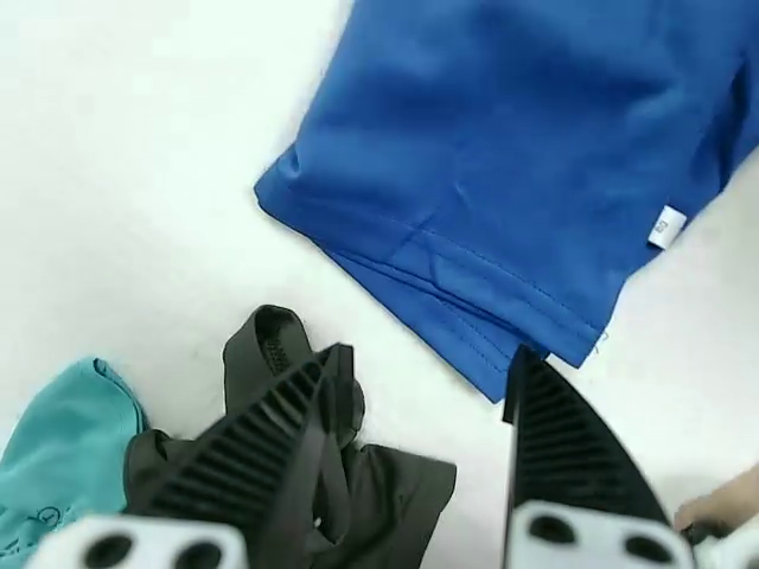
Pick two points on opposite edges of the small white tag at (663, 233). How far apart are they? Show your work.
True size: about 1.5 cm
Edges: (657, 246), (676, 211)
Size in pixels = sqrt((676 - 657)^2 + (246 - 211)^2) = 40 px
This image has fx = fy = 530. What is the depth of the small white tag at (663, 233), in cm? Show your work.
Distance = focal length * true size / size in pixels = 530 * 1.5 / 40 = 19.9 cm
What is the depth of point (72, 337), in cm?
28.3
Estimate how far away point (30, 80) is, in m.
0.243
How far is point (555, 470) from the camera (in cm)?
8.8
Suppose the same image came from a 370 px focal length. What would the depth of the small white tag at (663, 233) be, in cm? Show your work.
Distance = focal length * true size / size in pixels = 370 * 1.5 / 40 = 13.9 cm
